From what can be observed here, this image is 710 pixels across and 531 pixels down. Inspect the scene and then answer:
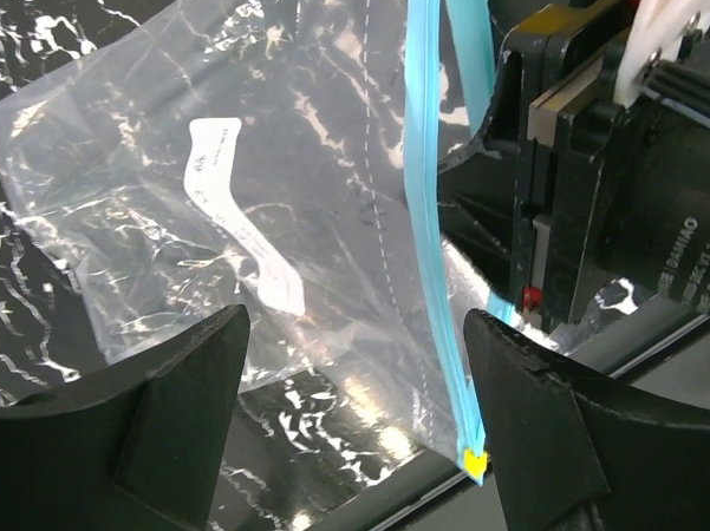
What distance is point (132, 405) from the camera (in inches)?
3.27

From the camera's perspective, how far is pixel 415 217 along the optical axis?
0.663ft

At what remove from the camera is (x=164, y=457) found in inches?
3.75

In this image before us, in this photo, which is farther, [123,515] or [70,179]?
[70,179]

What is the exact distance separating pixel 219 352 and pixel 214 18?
255mm

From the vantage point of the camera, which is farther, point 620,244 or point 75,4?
point 75,4

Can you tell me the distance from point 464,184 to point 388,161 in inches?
5.41

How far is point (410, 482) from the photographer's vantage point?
335 mm

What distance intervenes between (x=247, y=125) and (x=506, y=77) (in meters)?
0.22

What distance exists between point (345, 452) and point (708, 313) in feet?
0.88

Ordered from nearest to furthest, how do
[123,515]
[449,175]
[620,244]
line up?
[123,515], [620,244], [449,175]

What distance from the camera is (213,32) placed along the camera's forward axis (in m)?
0.30

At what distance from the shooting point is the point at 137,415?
0.08 meters

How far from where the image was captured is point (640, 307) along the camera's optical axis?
12.04 inches

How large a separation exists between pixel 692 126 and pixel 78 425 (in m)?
0.14

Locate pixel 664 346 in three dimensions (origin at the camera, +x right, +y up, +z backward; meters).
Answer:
(0.214, -0.056, -0.312)

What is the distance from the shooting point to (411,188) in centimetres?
19.5

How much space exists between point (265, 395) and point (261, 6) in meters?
0.26

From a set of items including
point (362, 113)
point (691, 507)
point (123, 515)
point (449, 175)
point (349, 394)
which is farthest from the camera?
point (349, 394)

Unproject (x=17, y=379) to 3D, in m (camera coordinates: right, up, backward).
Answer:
(-0.250, -0.084, -0.341)

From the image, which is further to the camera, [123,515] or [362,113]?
[362,113]

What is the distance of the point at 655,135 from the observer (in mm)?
113

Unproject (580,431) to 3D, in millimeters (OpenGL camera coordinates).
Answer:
(38, -28, -76)
